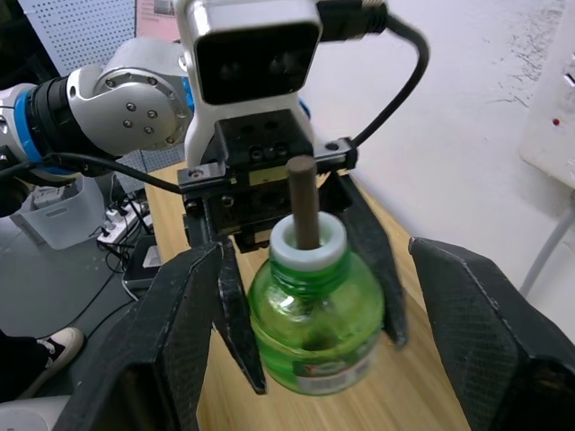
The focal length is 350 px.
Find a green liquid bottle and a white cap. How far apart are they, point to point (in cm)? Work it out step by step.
Green liquid bottle: pixel (316, 300), depth ≈ 10.1 cm
White cap: pixel (306, 260), depth ≈ 9.6 cm
Offset in the image plane ≈ 1.3 cm
Depth offset = 10.1 − 9.6 = 0.5 cm
Total distance = √(offset in the image plane² + depth offset²) = √(1.3² + 0.5²) = 1.4 cm
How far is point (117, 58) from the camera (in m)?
0.211
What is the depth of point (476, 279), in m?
0.072
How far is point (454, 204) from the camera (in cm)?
39.3
